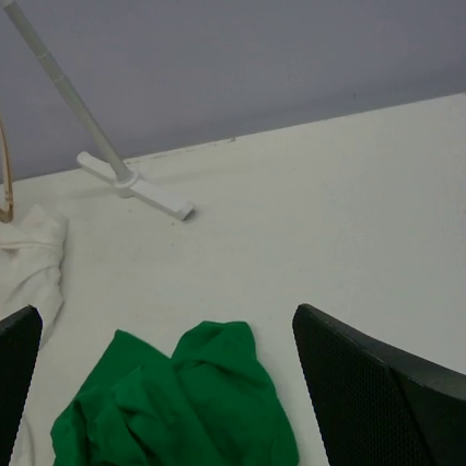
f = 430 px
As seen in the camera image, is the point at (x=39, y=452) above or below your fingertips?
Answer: Below.
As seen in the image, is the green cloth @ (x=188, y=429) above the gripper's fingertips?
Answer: No.
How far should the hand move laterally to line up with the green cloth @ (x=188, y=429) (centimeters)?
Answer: Right 1.9 centimeters.
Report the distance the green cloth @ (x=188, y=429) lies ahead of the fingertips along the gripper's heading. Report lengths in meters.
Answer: 0.059 meters.
